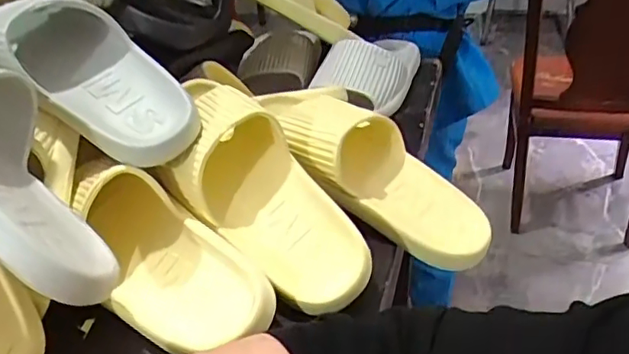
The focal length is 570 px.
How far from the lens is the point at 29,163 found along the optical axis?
461 mm

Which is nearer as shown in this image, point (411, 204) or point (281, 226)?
point (281, 226)

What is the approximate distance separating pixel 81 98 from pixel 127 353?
0.209m

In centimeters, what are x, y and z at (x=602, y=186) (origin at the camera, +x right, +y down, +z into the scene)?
(107.9, 3.6, 214.6)

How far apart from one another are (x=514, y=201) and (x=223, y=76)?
1.666 metres

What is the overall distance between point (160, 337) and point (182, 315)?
0.84 inches

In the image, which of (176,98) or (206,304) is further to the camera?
(176,98)

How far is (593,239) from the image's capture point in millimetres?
1918

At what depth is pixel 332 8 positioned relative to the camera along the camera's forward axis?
81.0 centimetres

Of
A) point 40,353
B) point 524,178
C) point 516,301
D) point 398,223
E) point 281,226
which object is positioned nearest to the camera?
point 40,353

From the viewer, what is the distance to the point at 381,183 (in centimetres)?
53.8

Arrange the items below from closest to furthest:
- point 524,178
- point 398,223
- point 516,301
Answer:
point 398,223 < point 516,301 < point 524,178

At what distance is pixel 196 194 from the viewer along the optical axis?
461 millimetres

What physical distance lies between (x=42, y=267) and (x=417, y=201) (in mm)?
320

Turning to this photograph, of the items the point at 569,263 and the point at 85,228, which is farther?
the point at 569,263

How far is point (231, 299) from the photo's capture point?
41.3 cm

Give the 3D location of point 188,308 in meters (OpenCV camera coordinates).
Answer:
(-0.092, 0.096, 0.419)

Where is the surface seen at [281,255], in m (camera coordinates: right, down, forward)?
(-0.027, 0.063, 0.464)

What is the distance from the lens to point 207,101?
0.505m

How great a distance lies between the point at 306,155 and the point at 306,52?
332 millimetres

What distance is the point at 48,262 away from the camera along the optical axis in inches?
13.69

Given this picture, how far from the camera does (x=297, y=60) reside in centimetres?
79.8

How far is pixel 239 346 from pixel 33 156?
259mm
